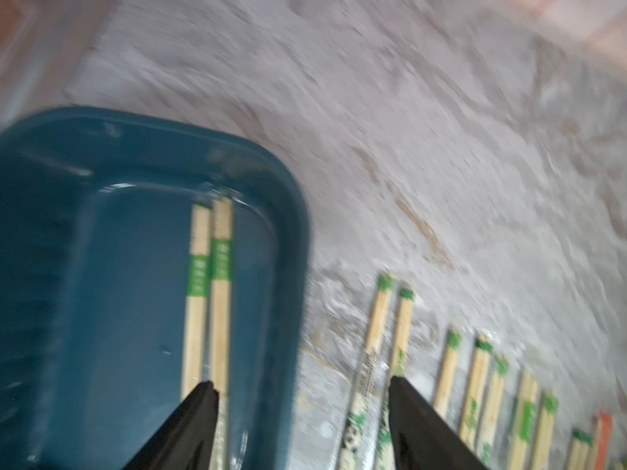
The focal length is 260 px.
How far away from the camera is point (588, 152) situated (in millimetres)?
253

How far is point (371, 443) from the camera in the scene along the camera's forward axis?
0.613 feet

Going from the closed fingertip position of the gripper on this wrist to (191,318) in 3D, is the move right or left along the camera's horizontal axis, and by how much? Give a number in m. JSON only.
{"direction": "left", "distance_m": 0.080}

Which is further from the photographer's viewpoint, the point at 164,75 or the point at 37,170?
the point at 164,75

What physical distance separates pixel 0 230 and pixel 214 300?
0.120 metres

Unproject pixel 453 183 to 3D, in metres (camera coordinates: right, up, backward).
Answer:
(0.116, 0.039, -0.225)

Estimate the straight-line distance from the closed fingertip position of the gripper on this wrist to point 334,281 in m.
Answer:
0.106

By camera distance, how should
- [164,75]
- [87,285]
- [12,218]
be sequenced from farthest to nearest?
[164,75] → [87,285] → [12,218]

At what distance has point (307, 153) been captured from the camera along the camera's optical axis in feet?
0.672

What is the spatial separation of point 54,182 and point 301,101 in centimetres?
17.3

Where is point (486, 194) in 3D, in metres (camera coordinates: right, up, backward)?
(0.145, 0.032, -0.230)

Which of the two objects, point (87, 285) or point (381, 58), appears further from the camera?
point (381, 58)

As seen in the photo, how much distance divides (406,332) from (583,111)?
0.842 ft

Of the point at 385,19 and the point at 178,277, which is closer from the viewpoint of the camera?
the point at 178,277

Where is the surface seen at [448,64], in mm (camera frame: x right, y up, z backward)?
(117, 138, -237)

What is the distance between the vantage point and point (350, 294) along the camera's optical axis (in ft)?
0.647

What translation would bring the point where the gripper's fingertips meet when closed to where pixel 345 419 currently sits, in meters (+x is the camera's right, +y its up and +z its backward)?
(0.027, -0.070, -0.091)

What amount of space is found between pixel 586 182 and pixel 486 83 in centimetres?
12.3

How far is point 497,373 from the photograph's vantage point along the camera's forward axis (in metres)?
0.210

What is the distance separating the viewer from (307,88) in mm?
211

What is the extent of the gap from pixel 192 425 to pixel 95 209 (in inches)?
6.73

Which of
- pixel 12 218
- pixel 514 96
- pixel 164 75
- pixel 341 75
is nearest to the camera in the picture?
pixel 12 218

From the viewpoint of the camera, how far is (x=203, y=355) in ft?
0.573

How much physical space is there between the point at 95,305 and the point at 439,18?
34.6cm

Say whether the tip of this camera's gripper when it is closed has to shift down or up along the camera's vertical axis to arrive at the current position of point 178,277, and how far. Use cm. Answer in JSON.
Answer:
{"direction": "up", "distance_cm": 2.5}

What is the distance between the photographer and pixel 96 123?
139 mm

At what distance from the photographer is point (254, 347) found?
0.181 metres
